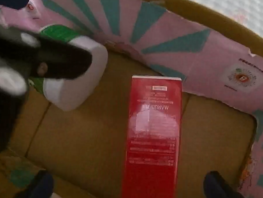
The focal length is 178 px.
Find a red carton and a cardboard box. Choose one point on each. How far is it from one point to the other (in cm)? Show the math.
Red carton: pixel (151, 141), depth: about 13.4 cm
Cardboard box: pixel (180, 6), depth: about 9.2 cm
Gap in the image plane: about 8.9 cm
Depth gap = 13.4 - 9.2 = 4.2 cm
Distance = sqrt(gap in the image plane^2 + depth gap^2) = sqrt(8.9^2 + 4.2^2) = 9.8 cm
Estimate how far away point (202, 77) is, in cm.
14.5
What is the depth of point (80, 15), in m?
0.142
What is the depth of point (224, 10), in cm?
16.3
